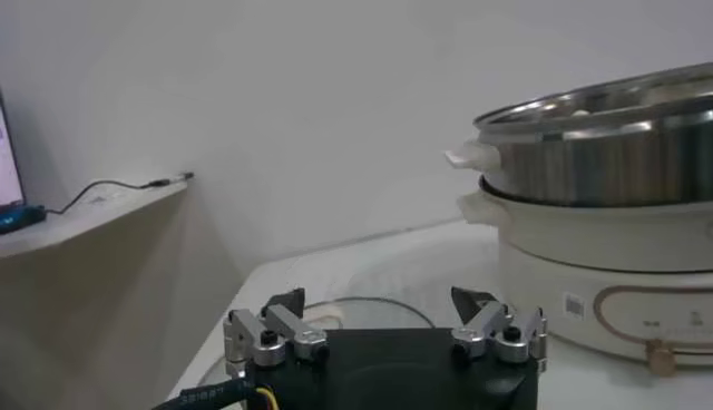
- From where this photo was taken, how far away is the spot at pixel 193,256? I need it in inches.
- 31.3in
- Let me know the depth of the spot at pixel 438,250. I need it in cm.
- 63.8cm
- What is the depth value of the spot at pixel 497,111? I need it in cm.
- 46.8cm
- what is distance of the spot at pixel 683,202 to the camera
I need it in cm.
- 24.9cm
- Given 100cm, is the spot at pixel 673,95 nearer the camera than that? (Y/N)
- Y
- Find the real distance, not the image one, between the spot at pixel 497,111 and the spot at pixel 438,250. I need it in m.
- 0.263m
